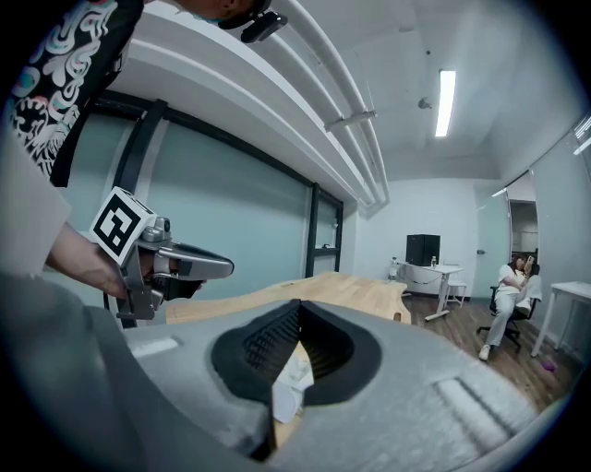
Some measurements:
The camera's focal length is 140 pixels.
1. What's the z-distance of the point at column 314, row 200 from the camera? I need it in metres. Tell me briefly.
Depth: 1.8 m.
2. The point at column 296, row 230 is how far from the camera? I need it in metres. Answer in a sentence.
The camera is 1.7 m from the point at column 296, row 230.
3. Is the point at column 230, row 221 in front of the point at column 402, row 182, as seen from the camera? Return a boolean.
True
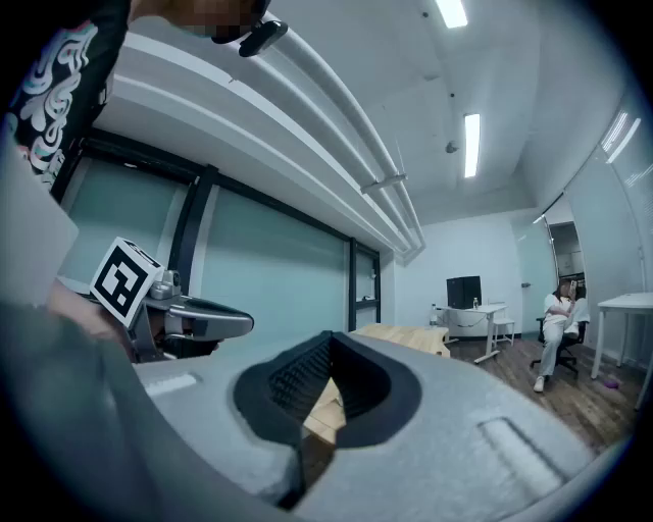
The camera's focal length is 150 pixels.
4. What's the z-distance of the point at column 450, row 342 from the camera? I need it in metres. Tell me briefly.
Depth: 2.4 m.
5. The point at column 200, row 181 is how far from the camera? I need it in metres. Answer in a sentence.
The camera is 0.7 m from the point at column 200, row 181.
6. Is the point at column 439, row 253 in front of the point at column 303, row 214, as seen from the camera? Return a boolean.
False
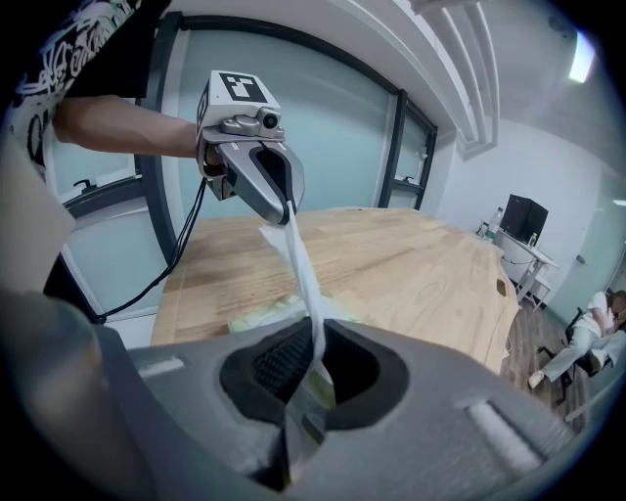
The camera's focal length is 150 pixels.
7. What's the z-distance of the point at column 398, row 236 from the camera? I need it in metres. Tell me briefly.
Depth: 0.5 m.
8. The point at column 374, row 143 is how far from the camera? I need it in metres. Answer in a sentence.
The camera is 1.1 m from the point at column 374, row 143.
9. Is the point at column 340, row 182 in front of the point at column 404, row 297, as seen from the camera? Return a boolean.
False
